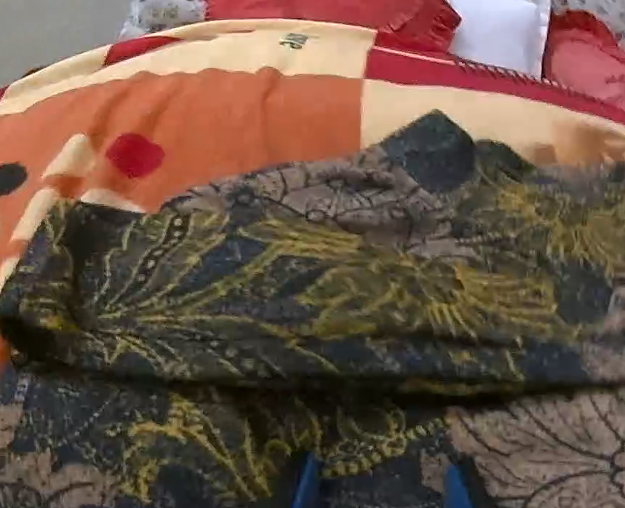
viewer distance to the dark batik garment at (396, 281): 5.2 inches
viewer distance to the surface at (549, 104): 10.1 inches
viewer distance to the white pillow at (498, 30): 25.8 inches
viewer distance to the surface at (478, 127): 8.6 inches
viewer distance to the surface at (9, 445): 3.2 inches
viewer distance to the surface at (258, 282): 4.9 inches
